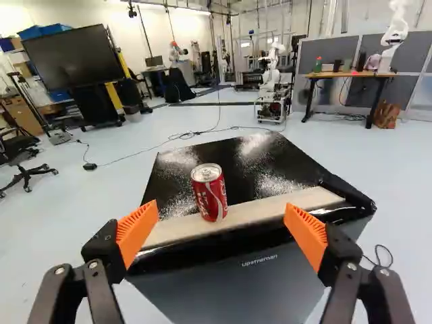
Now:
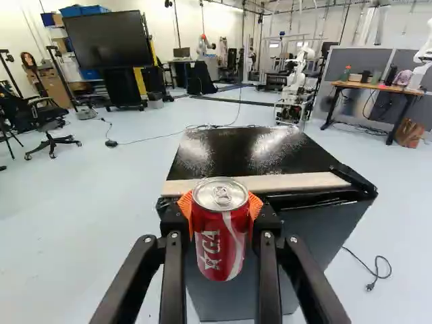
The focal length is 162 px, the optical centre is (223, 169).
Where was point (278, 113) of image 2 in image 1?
[259, 111]
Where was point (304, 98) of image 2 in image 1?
[281, 94]
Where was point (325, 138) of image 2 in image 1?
[307, 130]
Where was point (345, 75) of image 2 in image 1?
[318, 66]
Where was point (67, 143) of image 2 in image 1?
[43, 173]
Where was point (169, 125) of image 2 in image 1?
[150, 138]
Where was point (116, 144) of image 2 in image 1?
[95, 166]
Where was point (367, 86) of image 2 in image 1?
[340, 74]
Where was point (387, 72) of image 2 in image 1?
[357, 59]
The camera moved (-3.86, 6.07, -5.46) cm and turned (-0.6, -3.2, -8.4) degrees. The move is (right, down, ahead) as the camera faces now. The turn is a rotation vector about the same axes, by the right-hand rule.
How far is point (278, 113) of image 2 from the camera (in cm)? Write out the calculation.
Same point in image 1: (259, 111)
Lens distortion: small
Corrected for the turn = (259, 111) rotated by (0.6, 3.2, 8.4) degrees = (277, 115)
Disparity in y = 115 - 113 = 2 px, too small to triangulate
Depth by eye ~ 299.8 cm
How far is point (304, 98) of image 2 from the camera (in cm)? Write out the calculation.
Same point in image 1: (281, 94)
Lens distortion: small
Corrected for the turn = (281, 94) rotated by (0.6, 3.2, 8.4) degrees = (303, 100)
Disparity in y = 100 - 98 = 2 px, too small to triangulate
Depth by eye ~ 266.0 cm
